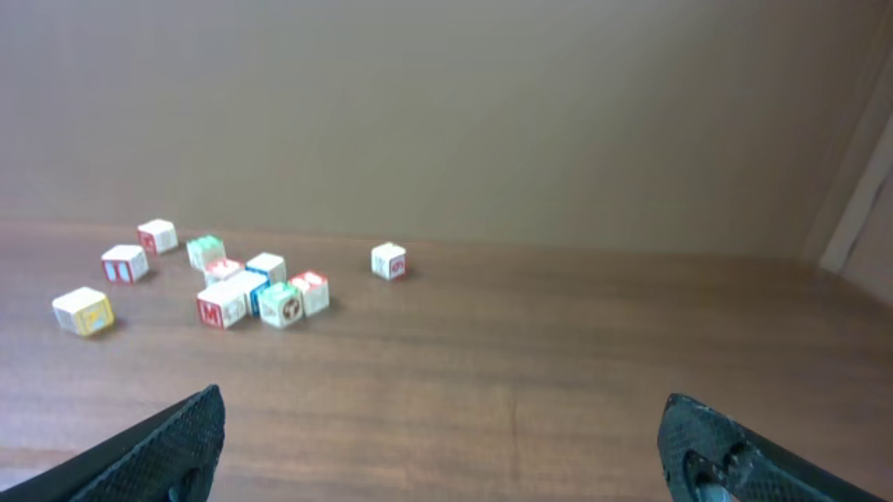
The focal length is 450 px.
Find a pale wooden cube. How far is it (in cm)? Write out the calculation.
Position in the image: (126, 264)
Opposite edges: (125, 246), (125, 283)
Span in the image = 283 - 246 = 37 px
Real span ≈ 4.2 cm
Distance = focal length × real span / span in the image = 450 × 4.2 / 37 = 51.1 cm
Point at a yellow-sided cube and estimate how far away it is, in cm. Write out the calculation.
Position in the image: (81, 307)
Opposite edges: (74, 290), (92, 334)
Span in the image = √((92 - 74)² + (334 - 290)²) = 48 px
Real span ≈ 4.5 cm
Distance = focal length × real span / span in the image = 450 × 4.5 / 48 = 42.2 cm
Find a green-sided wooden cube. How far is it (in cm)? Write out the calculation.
Position in the image: (281, 297)
Opposite edges: (277, 283), (284, 326)
Span in the image = √((284 - 277)² + (326 - 283)²) = 44 px
Real span ≈ 4.2 cm
Distance = focal length × real span / span in the image = 450 × 4.2 / 44 = 43.0 cm
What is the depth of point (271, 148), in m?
0.60
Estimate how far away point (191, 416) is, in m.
0.08
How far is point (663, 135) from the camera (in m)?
0.58
